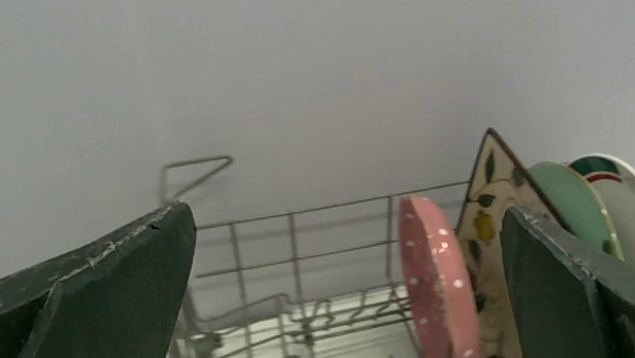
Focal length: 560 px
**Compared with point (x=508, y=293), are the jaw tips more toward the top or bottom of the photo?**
Top.

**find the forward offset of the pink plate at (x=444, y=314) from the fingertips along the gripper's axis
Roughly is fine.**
0.10 m.

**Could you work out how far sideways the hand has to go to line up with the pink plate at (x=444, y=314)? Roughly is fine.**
0.07 m to the right.

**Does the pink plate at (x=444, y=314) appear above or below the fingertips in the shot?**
Below.

